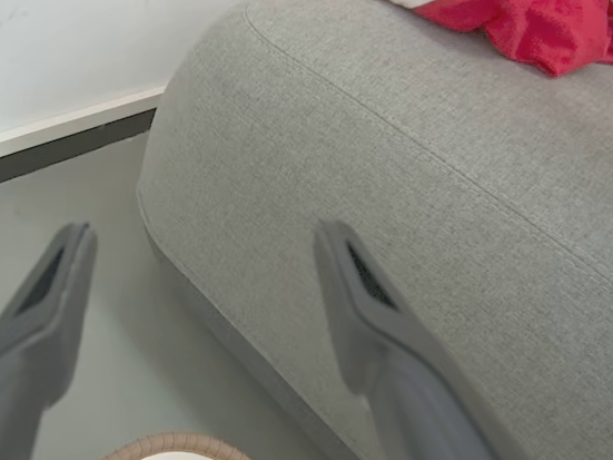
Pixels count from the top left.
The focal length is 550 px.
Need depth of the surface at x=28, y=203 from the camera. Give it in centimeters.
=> 60.3 centimeters
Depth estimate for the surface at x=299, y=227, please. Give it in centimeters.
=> 38.3 centimeters
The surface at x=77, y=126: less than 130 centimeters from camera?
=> yes
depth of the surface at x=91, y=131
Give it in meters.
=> 0.681 meters
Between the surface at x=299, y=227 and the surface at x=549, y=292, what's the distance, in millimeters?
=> 149 millimeters
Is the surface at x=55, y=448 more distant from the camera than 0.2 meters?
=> yes
